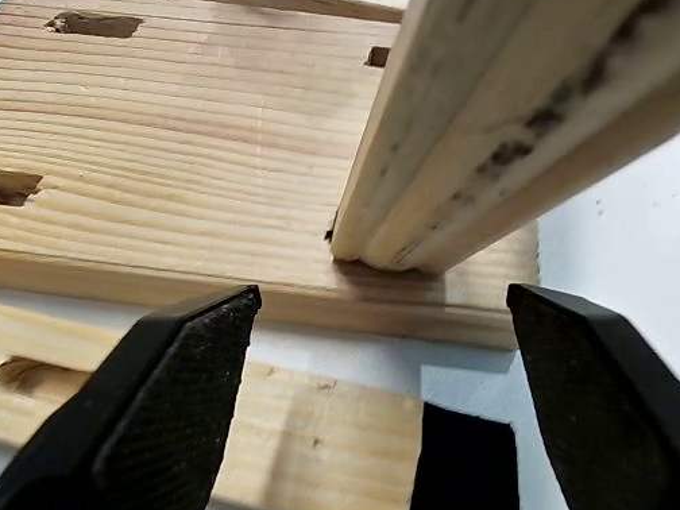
the surface at x=656, y=422 depth (from camera): 0.049 m
range to the surface at x=0, y=252: 0.135 m
camera proximity the surface at x=31, y=224 vs the surface at x=274, y=395: the surface at x=274, y=395
depth at the surface at x=203, y=247: 0.135 m
